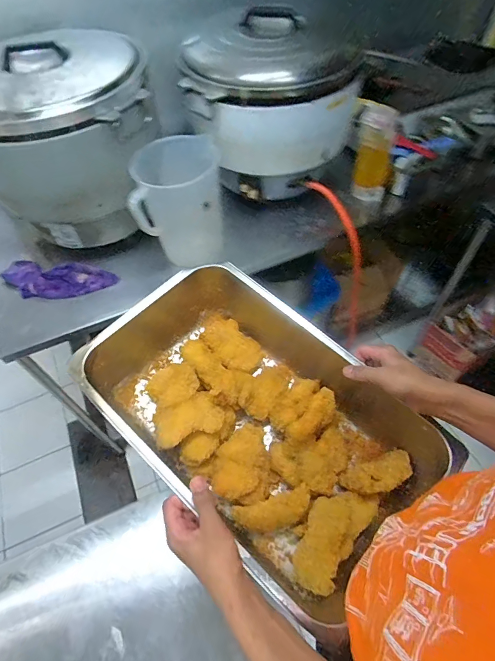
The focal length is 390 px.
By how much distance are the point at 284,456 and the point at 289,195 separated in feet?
2.481

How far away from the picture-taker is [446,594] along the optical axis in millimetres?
257

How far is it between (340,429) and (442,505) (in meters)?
0.303

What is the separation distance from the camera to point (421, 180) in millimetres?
1120

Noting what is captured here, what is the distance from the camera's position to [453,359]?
4.683 ft

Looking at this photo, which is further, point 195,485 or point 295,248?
point 295,248

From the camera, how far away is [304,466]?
60.1 centimetres

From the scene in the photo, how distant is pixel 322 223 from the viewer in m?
1.136

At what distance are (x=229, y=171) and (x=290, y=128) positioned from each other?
7.70 inches

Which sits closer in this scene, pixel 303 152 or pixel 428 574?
pixel 428 574

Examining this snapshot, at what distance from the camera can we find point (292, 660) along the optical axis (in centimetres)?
40.5

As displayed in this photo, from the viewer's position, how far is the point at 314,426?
0.609m

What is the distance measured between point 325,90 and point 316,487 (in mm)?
843

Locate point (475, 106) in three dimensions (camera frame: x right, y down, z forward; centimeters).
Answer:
(69.3, -67.9, 118.3)

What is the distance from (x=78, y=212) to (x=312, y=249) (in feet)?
2.049

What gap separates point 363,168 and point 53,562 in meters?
1.679

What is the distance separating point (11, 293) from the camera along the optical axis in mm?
998

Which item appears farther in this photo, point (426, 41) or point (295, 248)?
point (426, 41)

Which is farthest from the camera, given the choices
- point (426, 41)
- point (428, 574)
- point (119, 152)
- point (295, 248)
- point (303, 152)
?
point (426, 41)

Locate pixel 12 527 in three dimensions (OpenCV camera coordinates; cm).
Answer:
(-86.4, 72.4, 143.1)

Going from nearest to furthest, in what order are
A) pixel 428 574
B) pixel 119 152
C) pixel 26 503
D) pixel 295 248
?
pixel 428 574 → pixel 119 152 → pixel 295 248 → pixel 26 503

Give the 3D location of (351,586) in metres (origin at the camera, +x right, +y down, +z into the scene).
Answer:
(0.112, 0.275, 0.420)

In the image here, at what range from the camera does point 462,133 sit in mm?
1194
